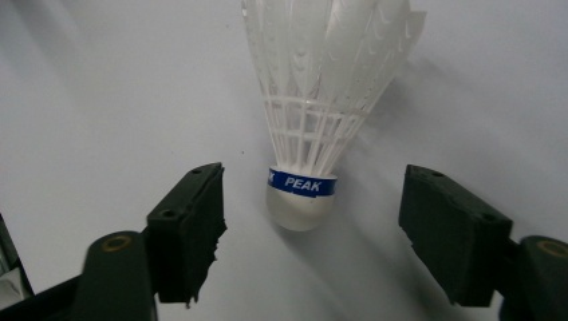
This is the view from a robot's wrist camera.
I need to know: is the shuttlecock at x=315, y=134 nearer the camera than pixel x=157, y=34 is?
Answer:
yes
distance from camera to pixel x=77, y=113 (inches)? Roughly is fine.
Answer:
7 in
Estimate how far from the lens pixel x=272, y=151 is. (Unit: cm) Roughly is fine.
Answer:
13 cm
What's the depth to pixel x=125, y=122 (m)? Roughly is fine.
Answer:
0.16 m
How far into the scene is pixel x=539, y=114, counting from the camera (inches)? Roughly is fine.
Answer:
4 in
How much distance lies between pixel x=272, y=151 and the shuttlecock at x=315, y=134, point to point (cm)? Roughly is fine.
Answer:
4 cm
